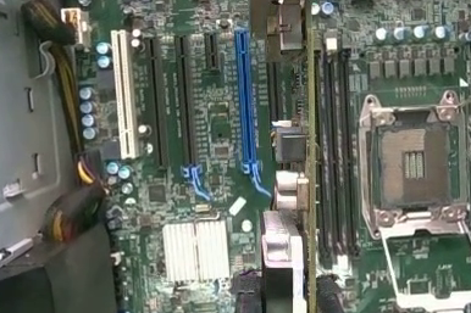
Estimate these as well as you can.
Q: What is the position of the CPU socket in cm, measured from the camera along the axes x right, y down, z forward?
A: (10.8, 0.0, 33.6)
